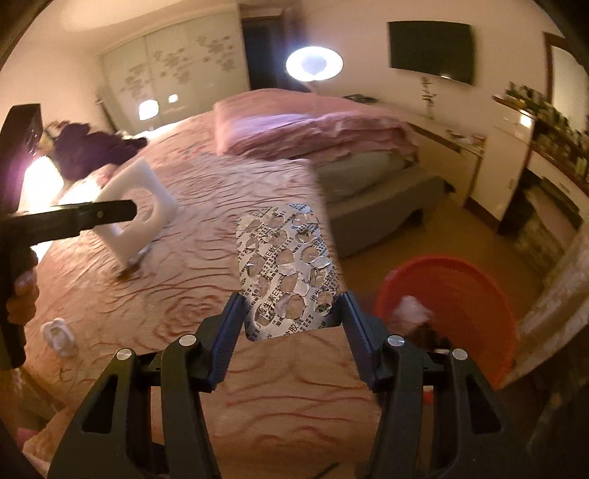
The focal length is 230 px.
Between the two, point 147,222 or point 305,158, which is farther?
point 305,158

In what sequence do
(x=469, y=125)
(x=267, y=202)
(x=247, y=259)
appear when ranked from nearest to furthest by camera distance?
(x=247, y=259) < (x=267, y=202) < (x=469, y=125)

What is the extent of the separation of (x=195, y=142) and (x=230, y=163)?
81.4 centimetres

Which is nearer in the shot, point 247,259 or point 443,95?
point 247,259

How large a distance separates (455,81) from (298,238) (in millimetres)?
2011

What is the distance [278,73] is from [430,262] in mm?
3851

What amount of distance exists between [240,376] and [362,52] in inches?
116.50

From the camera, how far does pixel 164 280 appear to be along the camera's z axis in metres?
0.22

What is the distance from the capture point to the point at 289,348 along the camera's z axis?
6.49 inches

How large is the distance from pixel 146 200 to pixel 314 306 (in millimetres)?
398

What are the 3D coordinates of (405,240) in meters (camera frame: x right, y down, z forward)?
(0.565, -0.010, 1.035)

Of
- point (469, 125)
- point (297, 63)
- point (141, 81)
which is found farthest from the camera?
point (141, 81)

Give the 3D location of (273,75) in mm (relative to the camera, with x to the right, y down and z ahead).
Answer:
(-304, -2687, 2923)

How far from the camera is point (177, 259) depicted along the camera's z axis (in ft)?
0.81

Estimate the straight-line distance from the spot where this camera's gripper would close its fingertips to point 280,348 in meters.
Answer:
0.06

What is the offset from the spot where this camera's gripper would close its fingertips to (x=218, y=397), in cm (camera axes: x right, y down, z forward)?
(-5.6, 8.0, 0.6)

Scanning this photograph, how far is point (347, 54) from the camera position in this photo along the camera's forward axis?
81.27 inches

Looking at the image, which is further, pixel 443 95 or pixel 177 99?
pixel 177 99

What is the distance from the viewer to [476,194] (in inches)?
42.18

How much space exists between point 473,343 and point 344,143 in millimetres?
768

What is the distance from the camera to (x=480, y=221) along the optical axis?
3.538ft

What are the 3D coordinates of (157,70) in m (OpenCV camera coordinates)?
(-2.008, -2.551, 2.172)

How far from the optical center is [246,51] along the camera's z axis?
8.237 ft

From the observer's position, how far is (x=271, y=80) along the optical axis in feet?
9.75

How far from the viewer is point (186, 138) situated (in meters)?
1.20

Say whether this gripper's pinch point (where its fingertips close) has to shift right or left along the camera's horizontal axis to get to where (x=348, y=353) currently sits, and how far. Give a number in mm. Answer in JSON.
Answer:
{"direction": "right", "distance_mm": 42}

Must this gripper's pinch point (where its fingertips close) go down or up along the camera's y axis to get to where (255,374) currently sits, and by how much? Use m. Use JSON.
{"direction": "down", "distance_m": 0.064}
